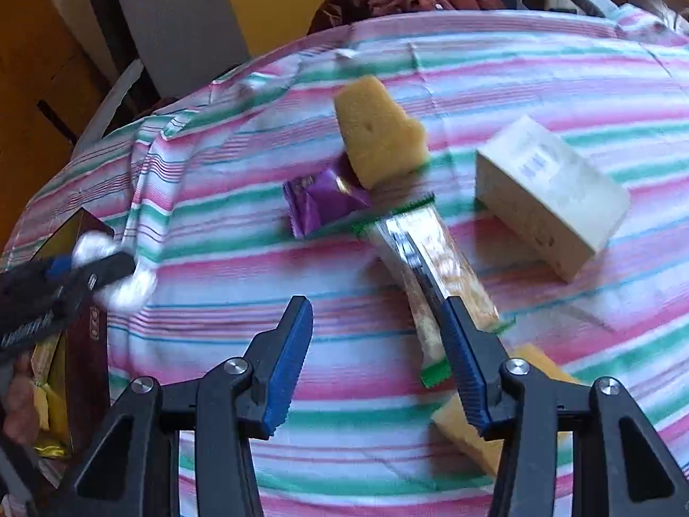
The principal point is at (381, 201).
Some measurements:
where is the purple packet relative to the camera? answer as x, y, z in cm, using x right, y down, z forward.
(-3.7, -1.2, 22.3)

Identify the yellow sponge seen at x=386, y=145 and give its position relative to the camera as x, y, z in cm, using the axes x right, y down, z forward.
(0.8, -4.7, 21.6)

